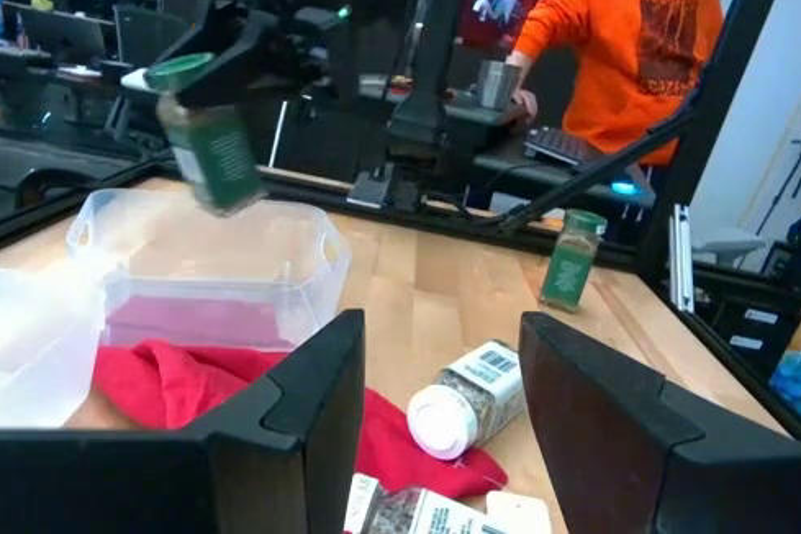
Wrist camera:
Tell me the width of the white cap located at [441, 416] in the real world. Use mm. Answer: Approx. 45 mm
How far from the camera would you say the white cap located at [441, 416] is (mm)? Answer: Approx. 332 mm
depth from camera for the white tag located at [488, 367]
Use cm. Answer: Approx. 36.9 cm
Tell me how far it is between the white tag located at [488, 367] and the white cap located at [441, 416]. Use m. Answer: Approx. 0.057 m
